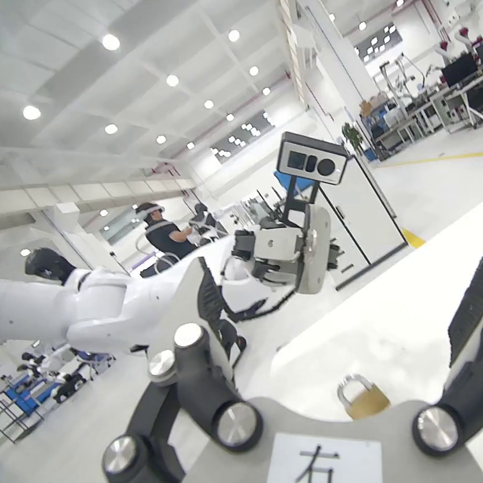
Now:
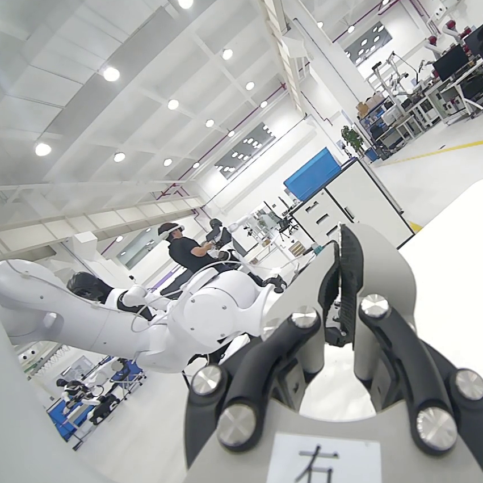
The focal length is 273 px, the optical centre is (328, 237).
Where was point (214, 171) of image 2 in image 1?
[208, 154]
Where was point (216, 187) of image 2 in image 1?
[209, 170]
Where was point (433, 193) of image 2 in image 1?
[429, 201]
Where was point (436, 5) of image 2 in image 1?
[450, 12]
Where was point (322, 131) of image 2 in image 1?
[322, 125]
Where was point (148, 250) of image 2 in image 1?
[133, 227]
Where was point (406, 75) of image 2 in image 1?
[412, 78]
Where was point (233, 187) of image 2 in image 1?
[227, 172]
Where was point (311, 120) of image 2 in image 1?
[313, 113]
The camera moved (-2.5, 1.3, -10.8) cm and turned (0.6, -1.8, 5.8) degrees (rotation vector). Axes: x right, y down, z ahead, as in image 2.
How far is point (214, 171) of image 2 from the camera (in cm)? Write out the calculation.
Match in image 1: (208, 154)
Lens distortion: small
Corrected for the turn = (208, 154) rotated by (-0.6, 1.8, -5.8) degrees = (211, 170)
Parallax in x = 211 − 214 = -3 px, too small to triangulate
Estimated depth ≈ 644.1 cm
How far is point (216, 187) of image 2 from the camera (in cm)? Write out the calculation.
Match in image 1: (209, 170)
Lens distortion: small
Corrected for the turn = (209, 170) rotated by (-0.6, 1.8, -5.8) degrees = (213, 186)
Parallax in x = 213 − 216 = -3 px, too small to triangulate
Estimated depth ≈ 644.4 cm
